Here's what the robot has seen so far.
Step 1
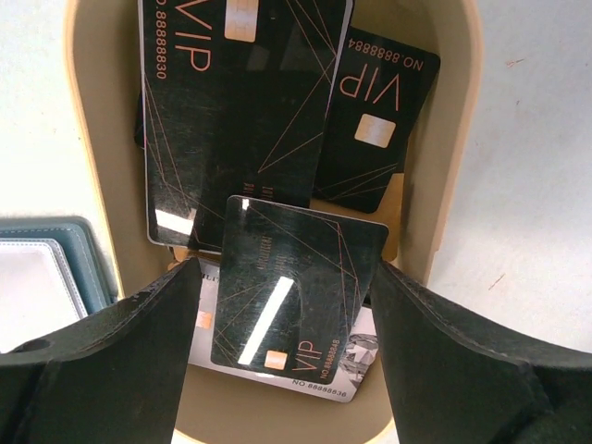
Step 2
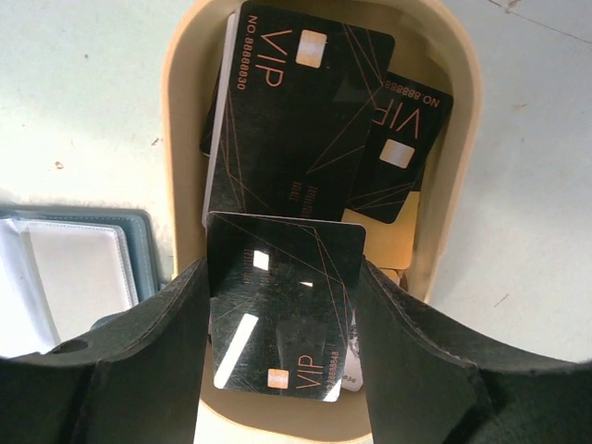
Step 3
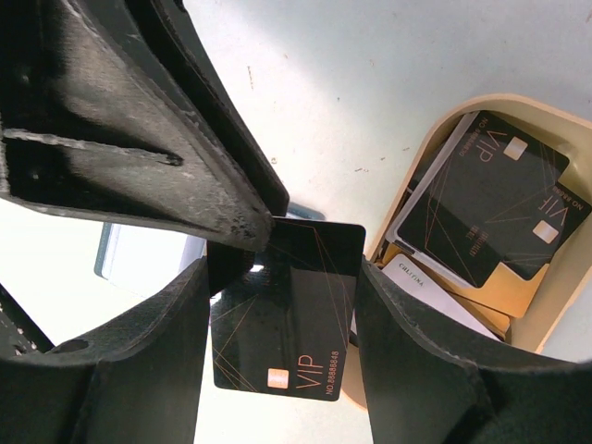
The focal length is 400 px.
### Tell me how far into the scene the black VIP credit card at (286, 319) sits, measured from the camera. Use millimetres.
approx. 148mm

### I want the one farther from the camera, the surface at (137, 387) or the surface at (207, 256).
the surface at (207, 256)

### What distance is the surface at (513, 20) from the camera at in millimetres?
approx. 226mm

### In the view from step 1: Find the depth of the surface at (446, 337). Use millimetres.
approx. 82mm

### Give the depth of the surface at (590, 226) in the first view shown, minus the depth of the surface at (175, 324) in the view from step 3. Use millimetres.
66mm

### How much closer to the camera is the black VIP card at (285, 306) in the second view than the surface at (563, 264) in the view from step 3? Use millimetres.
70mm

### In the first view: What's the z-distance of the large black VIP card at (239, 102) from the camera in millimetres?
approx. 116mm

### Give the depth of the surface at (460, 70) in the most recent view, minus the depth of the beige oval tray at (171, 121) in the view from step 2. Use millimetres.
100mm

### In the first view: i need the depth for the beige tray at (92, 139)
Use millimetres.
approx. 107mm

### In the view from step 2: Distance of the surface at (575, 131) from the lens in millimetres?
approx. 156mm

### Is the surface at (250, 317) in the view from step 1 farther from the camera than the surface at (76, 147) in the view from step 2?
no

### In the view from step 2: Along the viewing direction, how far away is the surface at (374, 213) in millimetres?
approx. 159mm

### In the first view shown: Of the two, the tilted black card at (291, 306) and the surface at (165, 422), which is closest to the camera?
the surface at (165, 422)

